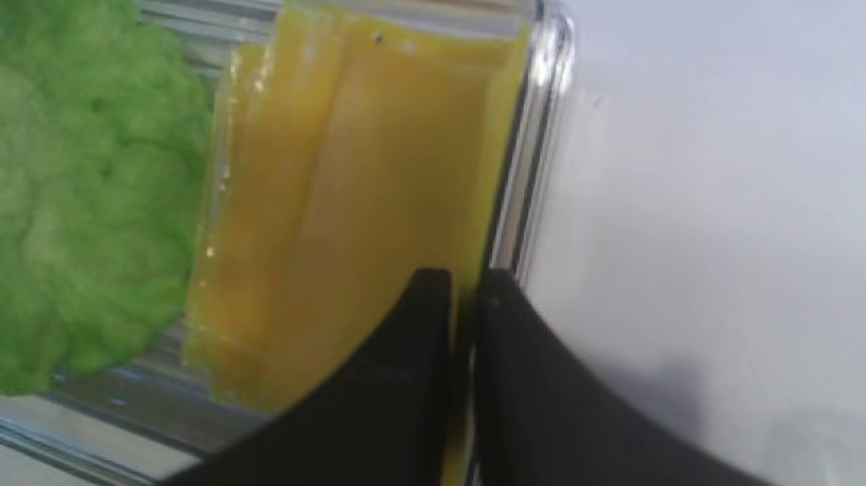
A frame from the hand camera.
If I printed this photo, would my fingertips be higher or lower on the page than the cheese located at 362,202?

lower

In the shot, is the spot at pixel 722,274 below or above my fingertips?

above

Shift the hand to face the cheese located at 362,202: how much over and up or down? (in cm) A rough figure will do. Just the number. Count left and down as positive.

(2, -1)

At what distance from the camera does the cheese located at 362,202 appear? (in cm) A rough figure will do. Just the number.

16

